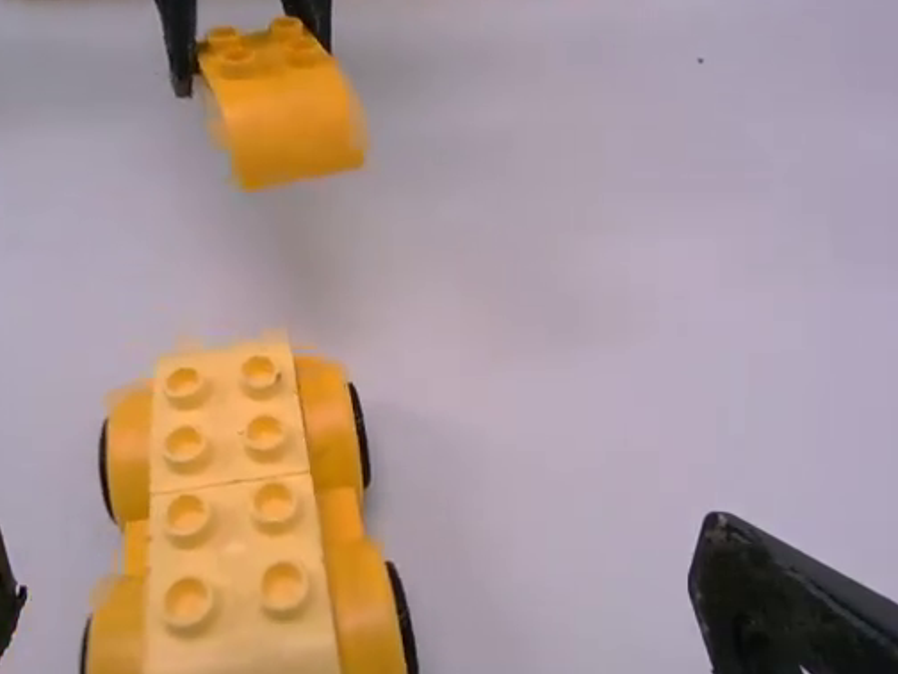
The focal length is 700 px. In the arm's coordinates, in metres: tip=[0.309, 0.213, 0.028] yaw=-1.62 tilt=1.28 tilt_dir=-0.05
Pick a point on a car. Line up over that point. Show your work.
Car: pixel (244, 542)
Going straight down, the gripper lands at: (353, 656)
Offset right in the picture ≈ -0.020 m
Offset up in the picture ≈ 0.018 m
Picture right, in the arm's axes = (cos(yaw), sin(yaw)) = (cos(-1.62), sin(-1.62)) = (-0.049, -0.999)
Picture up, in the arm's axes = (-sin(yaw), cos(yaw)) = (0.999, -0.049)
Move = offset right × picture right + offset up × picture up = -0.020 × (-0.049, -0.999) + 0.018 × (0.999, -0.049) = (0.019, 0.019) m
Target = tip + move = (0.309, 0.213) + (0.019, 0.019) = (0.328, 0.232) m
Length of the move = √(0.019² + 0.019²) = 0.027 m
Lined up to begin with (within 0.02 m)? 0.027 ≥ 0.02, so no
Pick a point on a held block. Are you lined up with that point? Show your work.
Held block: pixel (284, 115)
Going straight down, the gripper lands at: (353, 656)
Offset right in the picture ≈ -0.016 m
Offset up in the picture ≈ 0.104 m
Picture right, in the arm's axes = (cos(yaw), sin(yaw)) = (cos(-1.62), sin(-1.62)) = (-0.049, -0.999)
Picture up, in the arm's axes = (-sin(yaw), cos(yaw)) = (0.999, -0.049)
Move = offset right × picture right + offset up × picture up = -0.016 × (-0.049, -0.999) + 0.104 × (0.999, -0.049) = (0.105, 0.011) m
Target = tip + move = (0.309, 0.213) + (0.105, 0.011) = (0.414, 0.224) m
Length of the move = √(0.105² + 0.011²) = 0.106 m
Lined up (within 0.02 m)? 0.106 ≥ 0.02, so no
